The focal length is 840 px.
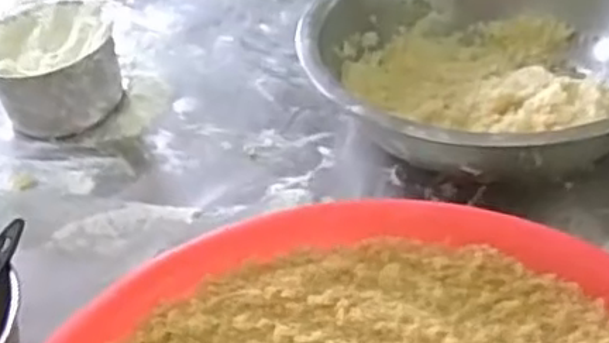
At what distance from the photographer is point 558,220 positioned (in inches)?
29.52

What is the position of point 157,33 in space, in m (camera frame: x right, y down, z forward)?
(-0.180, -0.169, 1.008)

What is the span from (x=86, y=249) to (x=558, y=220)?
1.393 feet

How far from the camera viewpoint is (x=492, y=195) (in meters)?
0.792

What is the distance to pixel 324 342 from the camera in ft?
1.701

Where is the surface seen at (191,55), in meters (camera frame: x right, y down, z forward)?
(-0.134, -0.136, 0.975)

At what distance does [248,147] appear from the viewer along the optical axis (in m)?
0.853

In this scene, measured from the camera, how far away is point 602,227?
732 mm

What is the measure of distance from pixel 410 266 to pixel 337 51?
35.8 centimetres

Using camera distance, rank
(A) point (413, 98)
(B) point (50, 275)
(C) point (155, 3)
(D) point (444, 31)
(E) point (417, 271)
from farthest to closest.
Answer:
(C) point (155, 3) > (D) point (444, 31) > (A) point (413, 98) > (B) point (50, 275) > (E) point (417, 271)

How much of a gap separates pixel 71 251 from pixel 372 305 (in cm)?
34.0

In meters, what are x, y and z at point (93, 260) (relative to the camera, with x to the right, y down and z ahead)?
(-0.191, 0.080, 0.749)

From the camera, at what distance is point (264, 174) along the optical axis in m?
0.821

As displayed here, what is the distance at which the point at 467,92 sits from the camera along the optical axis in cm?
83.5

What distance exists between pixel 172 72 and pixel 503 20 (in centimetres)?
37.5

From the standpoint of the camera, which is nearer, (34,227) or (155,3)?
(34,227)

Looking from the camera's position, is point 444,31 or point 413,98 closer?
point 413,98

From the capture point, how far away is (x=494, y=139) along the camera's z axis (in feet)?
2.236

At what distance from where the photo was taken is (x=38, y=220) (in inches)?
30.99

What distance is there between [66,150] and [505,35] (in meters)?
0.492

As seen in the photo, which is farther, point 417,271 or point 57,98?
point 57,98

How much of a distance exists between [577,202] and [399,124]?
7.33 inches

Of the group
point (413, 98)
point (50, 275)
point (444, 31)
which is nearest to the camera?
point (50, 275)
